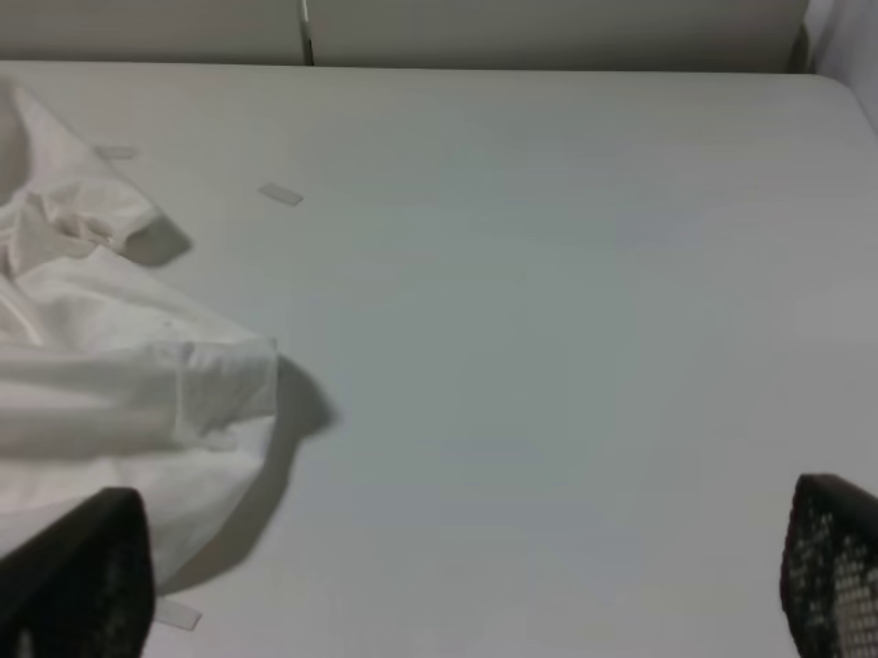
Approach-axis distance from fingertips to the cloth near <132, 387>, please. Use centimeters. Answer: Roughly 28.3 centimeters ahead of the tips.
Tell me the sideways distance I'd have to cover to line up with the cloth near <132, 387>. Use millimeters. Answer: Roughly 149 millimeters to the left for the cloth near <132, 387>.
